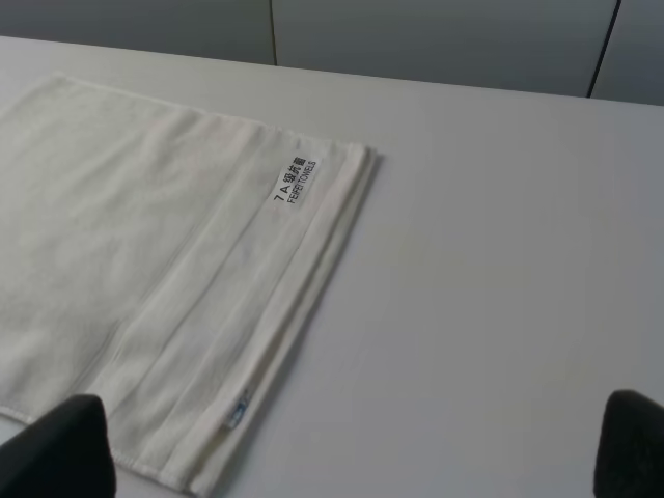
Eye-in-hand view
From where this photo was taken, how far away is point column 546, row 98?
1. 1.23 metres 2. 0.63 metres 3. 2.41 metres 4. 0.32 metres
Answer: 2
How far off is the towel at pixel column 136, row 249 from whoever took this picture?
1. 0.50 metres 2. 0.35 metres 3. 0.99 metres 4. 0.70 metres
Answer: 1
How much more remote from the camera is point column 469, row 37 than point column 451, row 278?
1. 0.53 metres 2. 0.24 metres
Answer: 2
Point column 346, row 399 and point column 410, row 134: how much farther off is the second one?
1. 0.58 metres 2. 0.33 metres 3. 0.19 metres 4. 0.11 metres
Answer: 3
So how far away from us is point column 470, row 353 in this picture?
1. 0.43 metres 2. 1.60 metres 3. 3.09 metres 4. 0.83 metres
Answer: 1
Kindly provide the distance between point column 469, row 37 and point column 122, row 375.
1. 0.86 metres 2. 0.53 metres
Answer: 2
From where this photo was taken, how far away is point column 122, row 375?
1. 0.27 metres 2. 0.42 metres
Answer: 2
